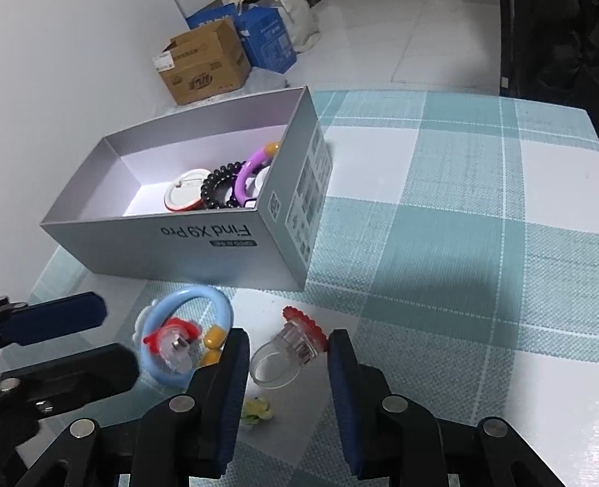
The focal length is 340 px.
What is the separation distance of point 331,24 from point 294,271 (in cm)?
184.6

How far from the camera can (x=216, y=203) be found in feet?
0.680

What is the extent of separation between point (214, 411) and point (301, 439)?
0.070 meters

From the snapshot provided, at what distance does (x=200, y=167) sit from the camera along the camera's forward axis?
0.812 feet

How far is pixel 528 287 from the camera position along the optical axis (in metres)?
0.131

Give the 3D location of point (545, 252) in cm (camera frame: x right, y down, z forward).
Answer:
(12.5, 0.4, 13.7)

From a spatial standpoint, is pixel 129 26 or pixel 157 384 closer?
pixel 157 384

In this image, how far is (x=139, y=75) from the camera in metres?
0.979

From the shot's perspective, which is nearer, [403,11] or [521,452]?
[521,452]

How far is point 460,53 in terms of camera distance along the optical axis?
41.56 inches

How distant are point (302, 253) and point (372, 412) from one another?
10.3cm

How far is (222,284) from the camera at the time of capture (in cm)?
18.5

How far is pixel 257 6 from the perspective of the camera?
1.133 meters

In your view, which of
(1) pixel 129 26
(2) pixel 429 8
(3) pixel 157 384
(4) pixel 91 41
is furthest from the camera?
(2) pixel 429 8

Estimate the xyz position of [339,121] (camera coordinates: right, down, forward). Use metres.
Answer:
(0.032, -0.096, 0.253)

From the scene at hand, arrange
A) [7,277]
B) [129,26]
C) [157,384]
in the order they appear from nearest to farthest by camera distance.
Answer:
[157,384] < [7,277] < [129,26]

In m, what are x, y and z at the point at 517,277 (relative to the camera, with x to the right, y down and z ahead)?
(0.104, 0.015, 0.137)

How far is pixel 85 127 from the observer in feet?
2.824

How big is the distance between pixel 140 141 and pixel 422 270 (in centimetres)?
22.2

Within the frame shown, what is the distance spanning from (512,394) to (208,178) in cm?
21.6

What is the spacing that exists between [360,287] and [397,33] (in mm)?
1554

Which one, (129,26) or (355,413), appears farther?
(129,26)

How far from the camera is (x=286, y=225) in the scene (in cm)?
15.0
